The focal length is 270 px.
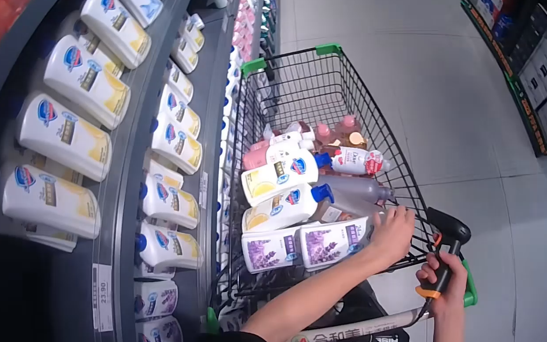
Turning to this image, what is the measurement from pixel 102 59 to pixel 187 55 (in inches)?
17.48

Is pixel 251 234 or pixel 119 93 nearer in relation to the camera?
pixel 119 93

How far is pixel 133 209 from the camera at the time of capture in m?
0.413

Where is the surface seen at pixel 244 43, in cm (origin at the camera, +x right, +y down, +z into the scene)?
(-15.2, -63.2, 123.6)

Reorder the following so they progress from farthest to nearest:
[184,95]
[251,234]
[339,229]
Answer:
1. [184,95]
2. [251,234]
3. [339,229]

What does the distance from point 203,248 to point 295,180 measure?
296 mm

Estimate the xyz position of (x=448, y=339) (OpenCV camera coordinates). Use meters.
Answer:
(0.281, 0.271, 0.305)

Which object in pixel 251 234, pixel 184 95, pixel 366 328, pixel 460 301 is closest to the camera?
pixel 460 301

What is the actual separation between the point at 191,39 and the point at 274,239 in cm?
74.7

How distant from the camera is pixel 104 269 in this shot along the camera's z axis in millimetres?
335

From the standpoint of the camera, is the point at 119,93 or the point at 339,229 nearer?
the point at 119,93

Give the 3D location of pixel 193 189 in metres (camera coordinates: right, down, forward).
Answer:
(-0.225, 0.049, 0.737)

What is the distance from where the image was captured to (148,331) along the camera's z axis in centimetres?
48.7

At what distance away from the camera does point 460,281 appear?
0.327m

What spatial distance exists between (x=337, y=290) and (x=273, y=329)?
126 millimetres

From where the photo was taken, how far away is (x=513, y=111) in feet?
4.118

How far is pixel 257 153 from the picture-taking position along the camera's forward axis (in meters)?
0.797

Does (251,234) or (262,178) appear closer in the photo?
(251,234)

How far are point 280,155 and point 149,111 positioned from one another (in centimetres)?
37.4

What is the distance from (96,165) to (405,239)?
1.771 ft

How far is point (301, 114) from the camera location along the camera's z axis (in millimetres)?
1093

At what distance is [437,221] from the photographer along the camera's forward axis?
0.421 m

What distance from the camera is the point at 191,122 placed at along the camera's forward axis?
761mm
